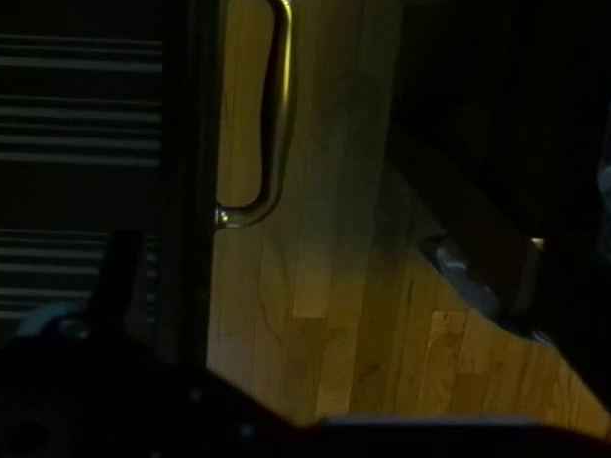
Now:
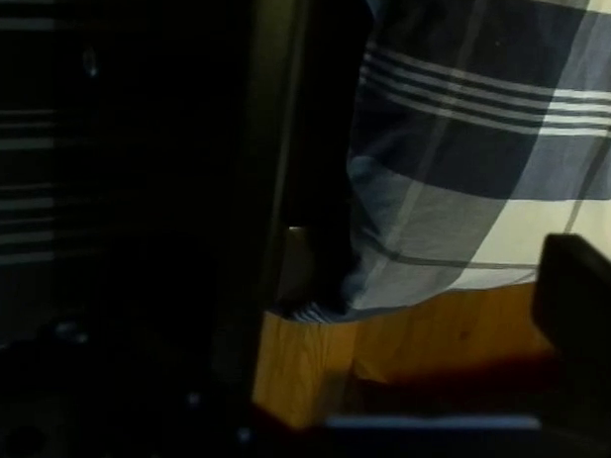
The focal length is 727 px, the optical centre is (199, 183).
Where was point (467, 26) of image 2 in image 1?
out of view
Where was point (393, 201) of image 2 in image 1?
out of view
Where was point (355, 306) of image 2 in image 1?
hidden
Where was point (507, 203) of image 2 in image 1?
out of view
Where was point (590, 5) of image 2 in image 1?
out of view
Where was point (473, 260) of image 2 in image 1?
out of view
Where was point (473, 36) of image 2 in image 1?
out of view
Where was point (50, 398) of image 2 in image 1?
on the gripper
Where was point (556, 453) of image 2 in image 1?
on the gripper
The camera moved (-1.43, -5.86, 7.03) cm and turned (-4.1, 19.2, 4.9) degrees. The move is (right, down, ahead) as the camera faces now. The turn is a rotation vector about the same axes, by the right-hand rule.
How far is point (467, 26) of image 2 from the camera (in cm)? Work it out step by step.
In image 1: out of view, so can't triangulate
Depth ≈ 54.0 cm
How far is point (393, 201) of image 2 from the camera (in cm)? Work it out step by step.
In image 1: out of view, so can't triangulate
Depth ≈ 61.3 cm
